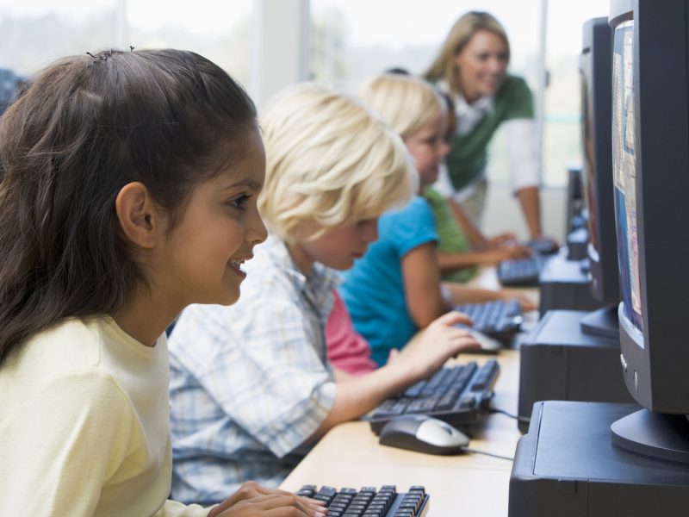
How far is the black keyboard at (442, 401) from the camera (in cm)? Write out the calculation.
Edge pixels: (368, 417), (493, 391)
Physical span ~ 17.0 cm
Span in the image = sqrt((493 - 368)**2 + (417 - 391)**2) = 128 px
Focal length ~ 1450 px
Distance from the camera = focal length * physical span / span in the image = 1450 * 17.0 / 128 = 192.6 cm
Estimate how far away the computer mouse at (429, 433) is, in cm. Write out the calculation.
Edge pixels: (383, 427), (469, 442)
Physical span ~ 10.7 cm
Span in the image = sqrt((469 - 383)**2 + (442 - 427)**2) = 87 px
Distance from the camera = focal length * physical span / span in the image = 1450 * 10.7 / 87 = 178.3 cm
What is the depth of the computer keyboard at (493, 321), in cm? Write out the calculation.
Edge pixels: (455, 310), (518, 302)
Physical span ~ 11.6 cm
Span in the image = sqrt((518 - 455)**2 + (310 - 302)**2) = 64 px
Distance from the camera = focal length * physical span / span in the image = 1450 * 11.6 / 64 = 262.8 cm
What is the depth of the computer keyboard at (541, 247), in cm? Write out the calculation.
Edge pixels: (530, 249), (558, 244)
Physical span ~ 8.1 cm
Span in the image = sqrt((558 - 530)**2 + (249 - 244)**2) = 28 px
Distance from the camera = focal length * physical span / span in the image = 1450 * 8.1 / 28 = 419.5 cm
